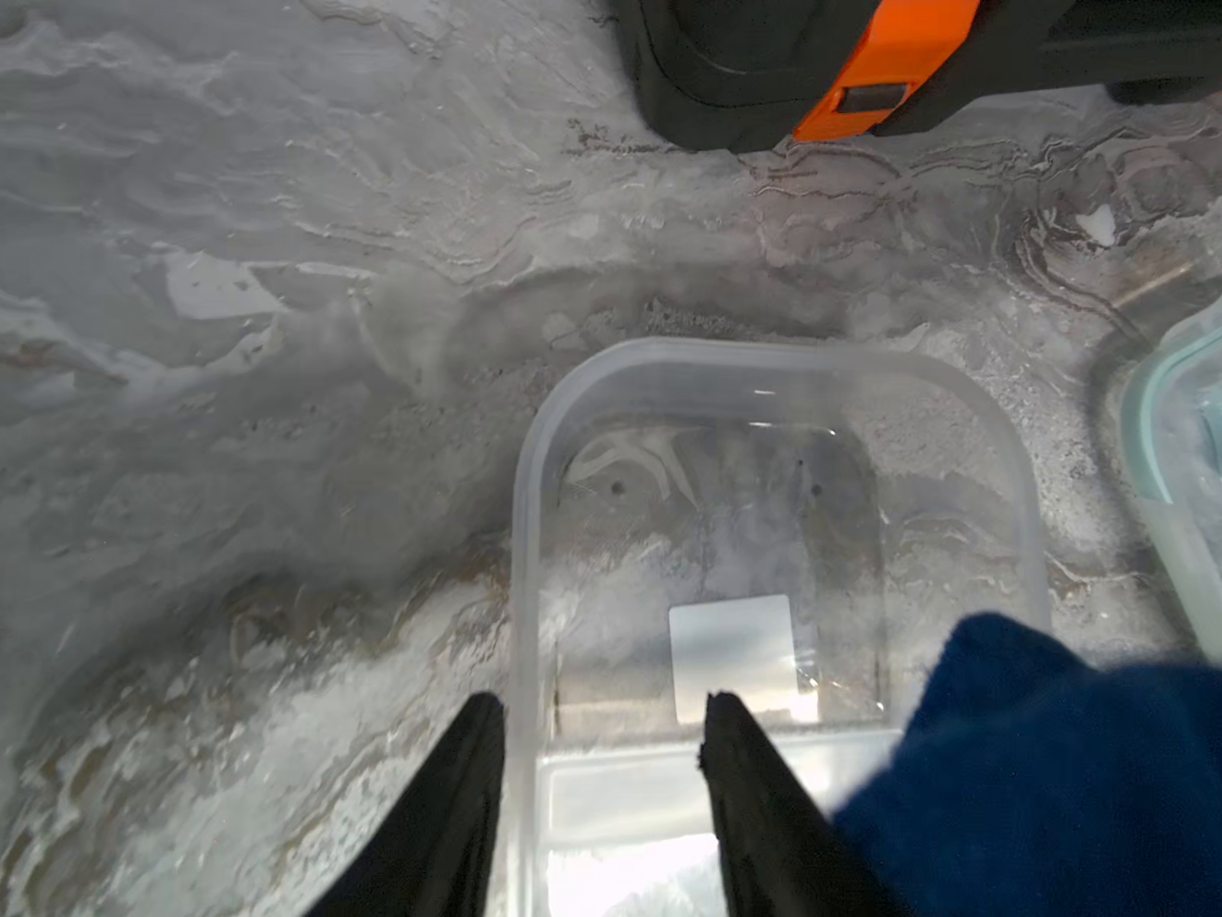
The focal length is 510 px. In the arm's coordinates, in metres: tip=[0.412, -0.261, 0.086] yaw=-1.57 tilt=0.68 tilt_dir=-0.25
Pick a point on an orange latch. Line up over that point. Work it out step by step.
Orange latch: at (917, 33)
Spot straight below the gripper: (566, 648)
Error right in the image ≈ 0.096 m
Error up in the image ≈ 0.170 m
Image right, in the arm's axes = (cos(yaw), sin(yaw)) = (cos(-1.57), sin(-1.57)) = (0.001, -1.000)
Image up, in the arm's axes = (-sin(yaw), cos(yaw)) = (1.000, 0.001)
Move = error right × image right + error up × image up = 0.096 × (0.001, -1.000) + 0.170 × (1.000, 0.001) = (0.170, -0.096) m
Target = tip + move = (0.412, -0.261) + (0.170, -0.096) = (0.582, -0.357) m
Distance to move = √(0.170² + (-0.096)²) = 0.195 m
Lined up already (within 0.02 m)? 0.195 ≥ 0.02, so no
